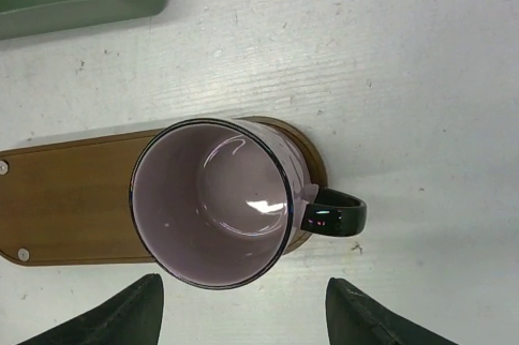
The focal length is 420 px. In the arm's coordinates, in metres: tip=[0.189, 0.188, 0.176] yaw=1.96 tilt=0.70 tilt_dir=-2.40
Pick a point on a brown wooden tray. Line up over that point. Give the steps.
Brown wooden tray: pixel (58, 206)
Where the gripper would land: (280, 243)
Error right in the picture ≈ -0.204 m
Error up in the picture ≈ -0.004 m
Picture right, in the arm's axes = (cos(yaw), sin(yaw)) = (cos(1.96), sin(1.96)) = (-0.379, 0.925)
Picture up, in the arm's axes = (-sin(yaw), cos(yaw)) = (-0.925, -0.379)
Move = error right × picture right + error up × picture up = -0.204 × (-0.379, 0.925) + (-0.004) × (-0.925, -0.379) = (0.081, -0.187) m
New position = tip + move = (0.189, 0.188) + (0.081, -0.187) = (0.270, 0.001) m
Length of the move = √(0.081² + (-0.187)²) = 0.204 m
Lined up before moving (within 0.02 m)? 0.204 ≥ 0.02, so no
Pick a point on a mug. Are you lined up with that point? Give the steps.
Mug: pixel (223, 193)
Where the gripper would land: (280, 243)
Error right in the picture ≈ -0.060 m
Error up in the picture ≈ 0.013 m
Picture right, in the arm's axes = (cos(yaw), sin(yaw)) = (cos(1.96), sin(1.96)) = (-0.379, 0.925)
Picture up, in the arm's axes = (-sin(yaw), cos(yaw)) = (-0.925, -0.379)
Move = error right × picture right + error up × picture up = -0.060 × (-0.379, 0.925) + 0.013 × (-0.925, -0.379) = (0.011, -0.060) m
New position = tip + move = (0.189, 0.188) + (0.011, -0.060) = (0.200, 0.128) m
Length of the move = √(0.011² + (-0.060)²) = 0.061 m
Lined up (within 0.02 m)? 0.061 ≥ 0.02, so no
